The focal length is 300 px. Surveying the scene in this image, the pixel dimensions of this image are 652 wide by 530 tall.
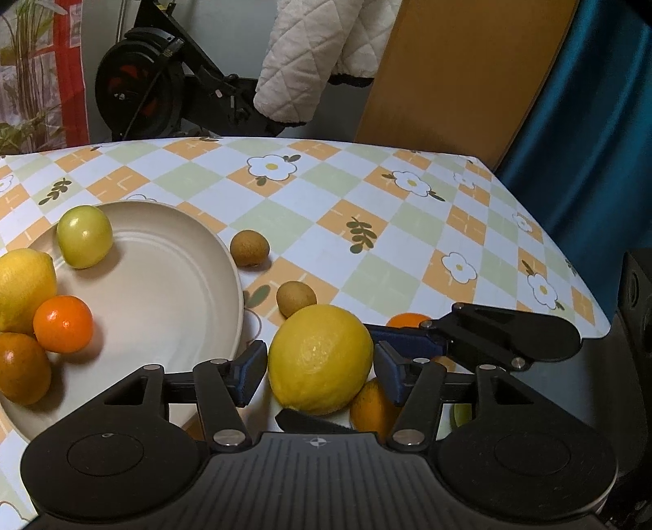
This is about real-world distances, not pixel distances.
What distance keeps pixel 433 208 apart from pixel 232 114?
2.599ft

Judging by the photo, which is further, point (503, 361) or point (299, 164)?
point (299, 164)

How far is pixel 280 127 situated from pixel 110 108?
28.67 inches

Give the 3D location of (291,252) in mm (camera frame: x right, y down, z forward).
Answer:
(-22, -20, 247)

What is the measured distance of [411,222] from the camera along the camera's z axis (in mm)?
312

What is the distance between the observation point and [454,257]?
292mm

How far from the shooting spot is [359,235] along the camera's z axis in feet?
0.915

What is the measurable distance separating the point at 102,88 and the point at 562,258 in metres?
1.494

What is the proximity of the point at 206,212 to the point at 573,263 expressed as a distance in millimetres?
616

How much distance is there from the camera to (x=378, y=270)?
0.256m

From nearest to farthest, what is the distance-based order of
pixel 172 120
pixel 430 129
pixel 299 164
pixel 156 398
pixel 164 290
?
pixel 156 398 < pixel 164 290 < pixel 299 164 < pixel 430 129 < pixel 172 120

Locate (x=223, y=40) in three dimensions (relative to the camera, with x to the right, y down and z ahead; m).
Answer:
(-0.382, -0.945, 0.907)

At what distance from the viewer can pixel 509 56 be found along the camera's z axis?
36.2 cm

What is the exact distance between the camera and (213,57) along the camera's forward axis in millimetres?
962

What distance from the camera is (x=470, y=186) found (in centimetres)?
41.6

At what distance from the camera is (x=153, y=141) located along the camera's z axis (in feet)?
1.031

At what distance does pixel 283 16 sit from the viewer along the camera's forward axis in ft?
1.682

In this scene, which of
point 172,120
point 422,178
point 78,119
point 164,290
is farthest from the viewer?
point 172,120

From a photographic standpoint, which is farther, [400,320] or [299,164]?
[299,164]

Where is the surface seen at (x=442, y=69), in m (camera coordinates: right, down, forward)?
(0.227, -0.379, 0.430)

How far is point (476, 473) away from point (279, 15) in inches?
32.43

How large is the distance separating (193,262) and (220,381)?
0.133 meters

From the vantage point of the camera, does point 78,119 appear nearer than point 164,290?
No
